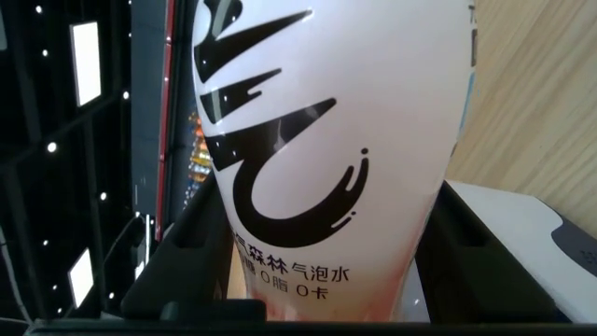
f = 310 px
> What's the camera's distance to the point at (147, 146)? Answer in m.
2.03 metres
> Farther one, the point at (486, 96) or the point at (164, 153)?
the point at (164, 153)
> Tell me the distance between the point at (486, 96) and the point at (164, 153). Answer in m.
1.98 metres
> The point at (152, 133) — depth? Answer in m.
2.00 metres
